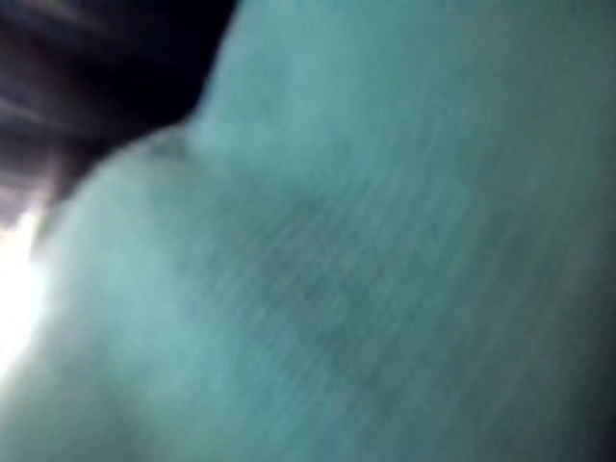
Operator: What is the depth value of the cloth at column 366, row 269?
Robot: Close to 42mm.
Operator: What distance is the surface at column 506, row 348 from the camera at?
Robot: About 43mm from the camera.
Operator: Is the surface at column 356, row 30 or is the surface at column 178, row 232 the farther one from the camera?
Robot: It would be the surface at column 178, row 232.
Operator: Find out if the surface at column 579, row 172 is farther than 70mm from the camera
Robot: Nope
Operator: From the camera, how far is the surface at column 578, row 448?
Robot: Its depth is about 41mm.
